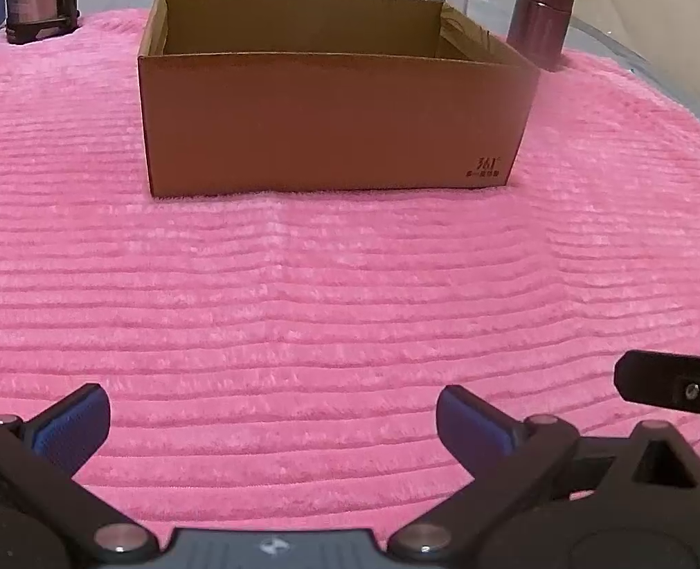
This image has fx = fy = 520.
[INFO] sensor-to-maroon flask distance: 0.824 m.
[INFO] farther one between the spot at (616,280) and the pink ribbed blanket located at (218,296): The spot at (616,280).
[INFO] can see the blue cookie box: No.
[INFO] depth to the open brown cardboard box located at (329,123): 0.393 m.
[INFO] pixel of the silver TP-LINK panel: No silver TP-LINK panel visible.
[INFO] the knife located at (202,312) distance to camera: Not found.
